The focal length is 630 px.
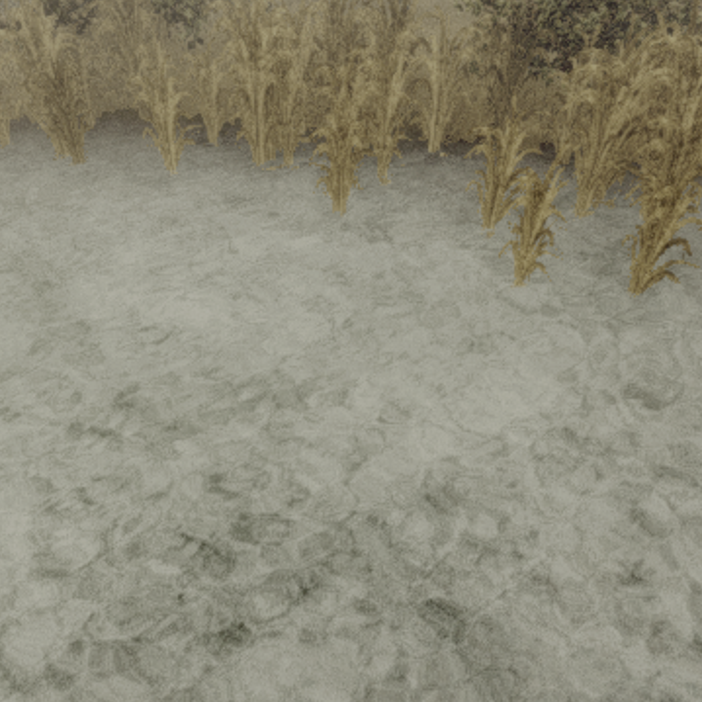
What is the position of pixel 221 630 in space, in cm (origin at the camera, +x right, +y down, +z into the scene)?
(-78, 167, 354)

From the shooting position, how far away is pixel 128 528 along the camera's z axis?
4.07 metres

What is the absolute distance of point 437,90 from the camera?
8590 mm

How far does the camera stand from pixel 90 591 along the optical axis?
368cm

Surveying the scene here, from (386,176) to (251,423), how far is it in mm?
4694

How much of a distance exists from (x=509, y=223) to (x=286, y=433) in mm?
4093

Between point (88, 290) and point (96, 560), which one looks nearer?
point (96, 560)

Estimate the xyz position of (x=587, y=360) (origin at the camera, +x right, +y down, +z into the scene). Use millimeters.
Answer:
(1979, 112, 5660)

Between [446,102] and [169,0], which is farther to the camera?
[169,0]

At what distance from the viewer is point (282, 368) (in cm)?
545

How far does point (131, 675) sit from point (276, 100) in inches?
281

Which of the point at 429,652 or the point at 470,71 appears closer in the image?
the point at 429,652

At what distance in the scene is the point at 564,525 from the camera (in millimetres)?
4286

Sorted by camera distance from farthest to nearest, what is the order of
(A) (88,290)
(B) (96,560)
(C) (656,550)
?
(A) (88,290) → (C) (656,550) → (B) (96,560)

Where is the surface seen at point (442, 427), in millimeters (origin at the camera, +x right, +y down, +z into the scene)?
(687, 612, 4966)

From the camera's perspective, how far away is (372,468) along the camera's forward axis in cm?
460

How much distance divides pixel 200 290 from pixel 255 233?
126 cm

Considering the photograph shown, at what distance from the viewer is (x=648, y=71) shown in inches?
272

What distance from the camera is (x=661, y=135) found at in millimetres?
7156

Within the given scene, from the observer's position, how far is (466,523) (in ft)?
14.0

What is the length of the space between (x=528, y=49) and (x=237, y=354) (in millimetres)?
5940

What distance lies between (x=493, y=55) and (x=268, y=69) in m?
2.84

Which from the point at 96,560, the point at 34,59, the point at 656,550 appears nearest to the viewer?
the point at 96,560
